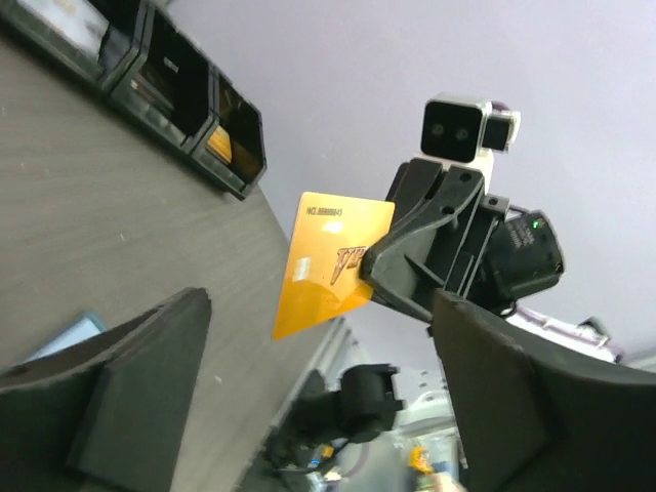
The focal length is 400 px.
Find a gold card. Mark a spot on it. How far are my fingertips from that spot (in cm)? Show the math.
Where the fingertips would meet: pixel (319, 297), depth ≈ 14.9 cm
Gold card: pixel (335, 228), depth ≈ 16.7 cm
Ahead = object depth − fingertip depth = 16.7 − 14.9 = 1.8 cm
Right of the fingertips ≈ 0.6 cm
Down from the fingertips ≈ -2.7 cm
Distance = √(ahead² + right² + down²) = √(1.8² + 0.6² + (-2.7)²) = 3.3 cm
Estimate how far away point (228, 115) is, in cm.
70.0
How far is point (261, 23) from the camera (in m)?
0.75
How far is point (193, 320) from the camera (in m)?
0.13
